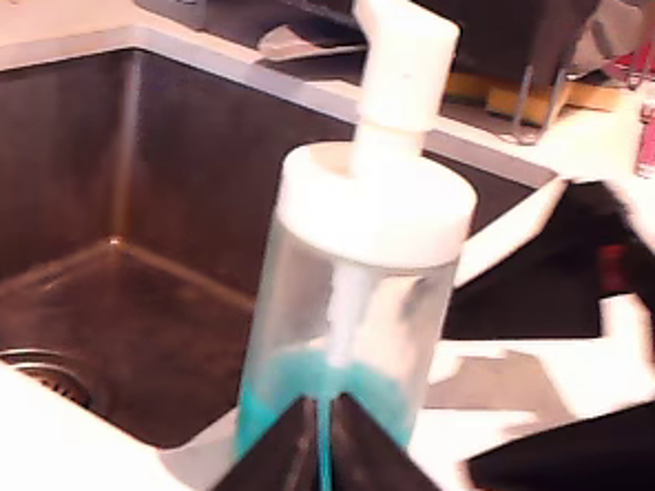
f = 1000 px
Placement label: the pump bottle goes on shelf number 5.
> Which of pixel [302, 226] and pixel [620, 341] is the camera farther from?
pixel [620, 341]
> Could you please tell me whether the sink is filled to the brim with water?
No, the sink is not filled to the brim with water.
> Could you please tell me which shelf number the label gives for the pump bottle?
The label gives shelf number 5.
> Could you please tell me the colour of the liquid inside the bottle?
The liquid is teal, a blue-green colour.
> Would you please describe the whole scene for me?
A clear pump bottle with a white top stands in the foreground, partly filled with coloured liquid, with dark gripper fingers at the bottom edge. Behind it to the left is a dark sink with a drain, set into a pale counter. Various dark and light items are blurred in the background and on the right.
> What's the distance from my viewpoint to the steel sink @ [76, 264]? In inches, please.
33.0
